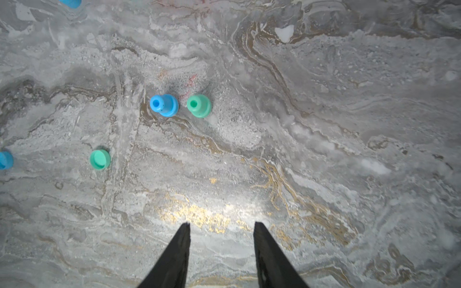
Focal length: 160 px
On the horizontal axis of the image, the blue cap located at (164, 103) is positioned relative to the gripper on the left.
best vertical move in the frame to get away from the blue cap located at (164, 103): down
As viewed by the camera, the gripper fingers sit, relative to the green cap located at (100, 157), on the right.
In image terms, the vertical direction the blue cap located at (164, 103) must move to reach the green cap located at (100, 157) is down.
